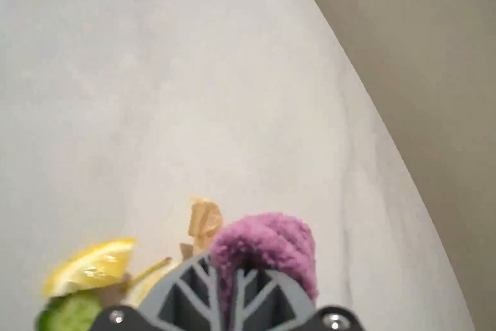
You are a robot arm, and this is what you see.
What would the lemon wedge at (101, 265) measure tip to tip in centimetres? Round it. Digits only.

3

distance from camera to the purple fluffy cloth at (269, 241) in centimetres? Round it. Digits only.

10

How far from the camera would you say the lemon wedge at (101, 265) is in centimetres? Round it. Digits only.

11

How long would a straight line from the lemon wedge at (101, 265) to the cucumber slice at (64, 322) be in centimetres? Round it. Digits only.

2

